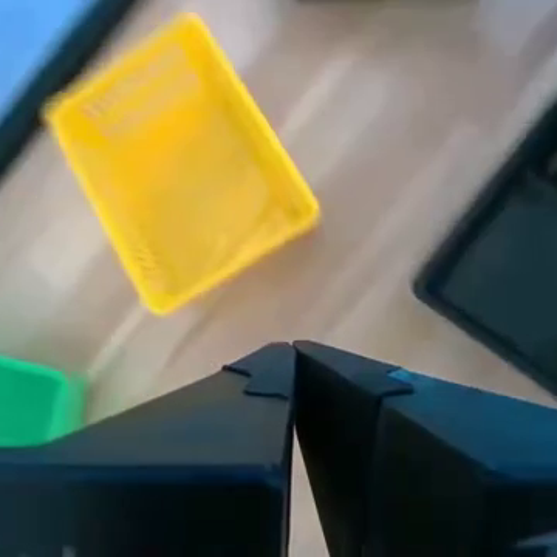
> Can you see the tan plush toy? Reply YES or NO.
NO
